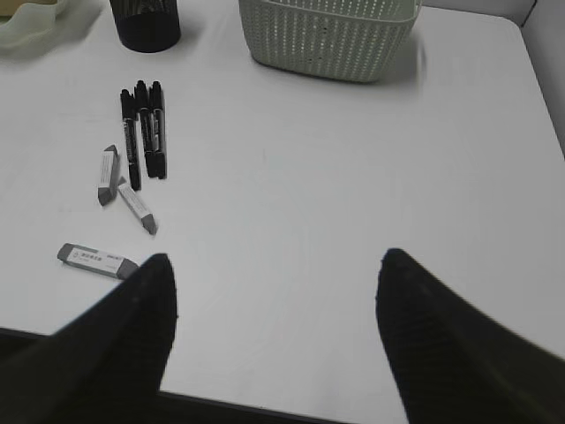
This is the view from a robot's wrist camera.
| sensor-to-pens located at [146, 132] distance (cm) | 44 |
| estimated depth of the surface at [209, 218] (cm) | 39 |
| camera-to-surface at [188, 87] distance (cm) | 49 |
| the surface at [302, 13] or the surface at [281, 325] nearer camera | surface at [281, 325] |
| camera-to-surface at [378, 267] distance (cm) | 38 |
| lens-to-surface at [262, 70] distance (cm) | 52 |
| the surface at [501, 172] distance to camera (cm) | 45 |
